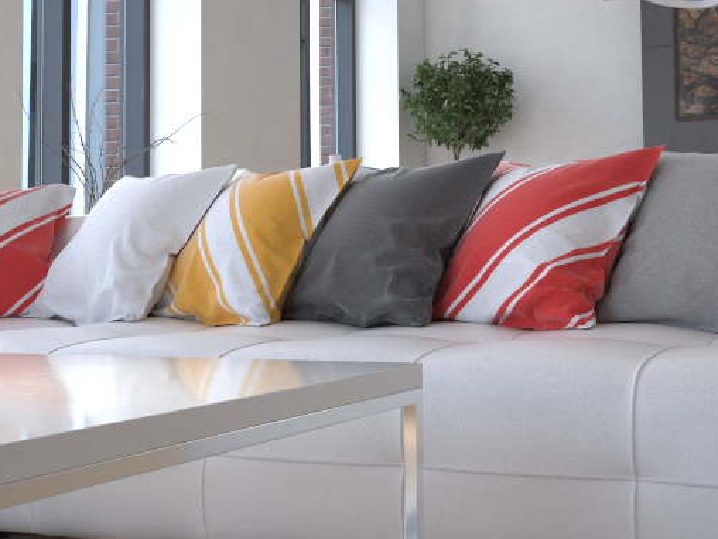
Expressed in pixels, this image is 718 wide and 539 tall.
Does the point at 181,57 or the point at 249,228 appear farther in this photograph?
the point at 181,57

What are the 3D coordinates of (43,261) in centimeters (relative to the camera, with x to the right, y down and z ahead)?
(-87, -3, 357)

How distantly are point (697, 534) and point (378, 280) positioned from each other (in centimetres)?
111

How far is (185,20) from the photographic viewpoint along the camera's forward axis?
687cm

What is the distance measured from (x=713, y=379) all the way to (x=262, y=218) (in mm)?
1427

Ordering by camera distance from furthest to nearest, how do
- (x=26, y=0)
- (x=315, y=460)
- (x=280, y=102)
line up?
(x=280, y=102), (x=26, y=0), (x=315, y=460)

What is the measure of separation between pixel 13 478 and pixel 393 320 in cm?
179

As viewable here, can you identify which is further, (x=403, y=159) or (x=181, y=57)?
(x=403, y=159)

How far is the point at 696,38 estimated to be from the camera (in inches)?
311

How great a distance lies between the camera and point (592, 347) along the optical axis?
7.09 ft

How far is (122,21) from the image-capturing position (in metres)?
6.98

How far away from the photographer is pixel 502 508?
2.08 m

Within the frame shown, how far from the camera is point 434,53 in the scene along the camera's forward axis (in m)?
9.18

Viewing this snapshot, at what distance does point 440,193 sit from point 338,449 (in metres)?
0.88

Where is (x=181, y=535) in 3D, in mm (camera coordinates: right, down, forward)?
(-325, 490, 2415)

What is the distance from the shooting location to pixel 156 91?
275 inches

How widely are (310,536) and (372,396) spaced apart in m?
0.73

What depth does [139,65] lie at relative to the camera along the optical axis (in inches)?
274

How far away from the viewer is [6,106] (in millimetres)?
5615

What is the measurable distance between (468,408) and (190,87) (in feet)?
16.5

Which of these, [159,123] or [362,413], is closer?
[362,413]

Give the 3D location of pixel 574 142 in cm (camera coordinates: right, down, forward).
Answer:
(151, -89, 866)

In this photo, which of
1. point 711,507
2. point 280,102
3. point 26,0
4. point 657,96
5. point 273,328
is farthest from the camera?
point 657,96
